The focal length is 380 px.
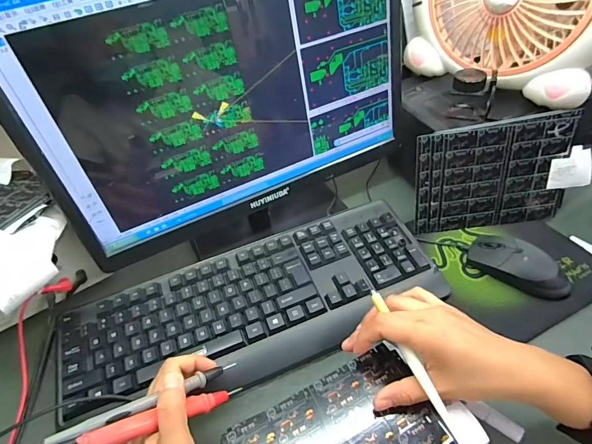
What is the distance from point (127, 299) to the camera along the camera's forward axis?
1.461 feet

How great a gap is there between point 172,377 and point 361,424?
0.159 metres

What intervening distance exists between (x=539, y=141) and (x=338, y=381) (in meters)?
0.390

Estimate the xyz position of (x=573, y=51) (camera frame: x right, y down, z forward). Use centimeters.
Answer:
(33.2, -20.4, 44.5)

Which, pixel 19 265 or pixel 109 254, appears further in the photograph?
pixel 109 254

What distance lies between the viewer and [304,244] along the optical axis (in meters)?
0.482

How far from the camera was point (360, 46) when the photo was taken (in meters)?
0.457

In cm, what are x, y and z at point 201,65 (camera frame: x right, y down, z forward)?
(-9.8, -16.1, 38.8)

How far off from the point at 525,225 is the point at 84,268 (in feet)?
2.009

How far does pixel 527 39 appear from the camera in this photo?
46.1 centimetres

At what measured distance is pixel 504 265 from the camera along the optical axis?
449 mm

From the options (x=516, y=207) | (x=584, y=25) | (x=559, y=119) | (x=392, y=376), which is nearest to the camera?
(x=392, y=376)

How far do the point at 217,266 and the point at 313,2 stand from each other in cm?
32.2

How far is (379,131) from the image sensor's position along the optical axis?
0.536m

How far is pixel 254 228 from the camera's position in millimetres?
576

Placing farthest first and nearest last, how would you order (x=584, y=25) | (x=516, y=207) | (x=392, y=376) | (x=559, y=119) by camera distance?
1. (x=516, y=207)
2. (x=559, y=119)
3. (x=584, y=25)
4. (x=392, y=376)

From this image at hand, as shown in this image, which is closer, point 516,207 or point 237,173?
point 237,173

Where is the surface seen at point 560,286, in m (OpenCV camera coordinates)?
(0.308, 0.075, 0.435)

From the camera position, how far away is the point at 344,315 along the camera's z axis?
0.429 m

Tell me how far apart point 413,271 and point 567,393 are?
0.194 m

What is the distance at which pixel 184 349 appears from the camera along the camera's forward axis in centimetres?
40.3

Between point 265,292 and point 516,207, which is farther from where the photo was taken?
point 516,207

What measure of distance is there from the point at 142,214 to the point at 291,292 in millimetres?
289
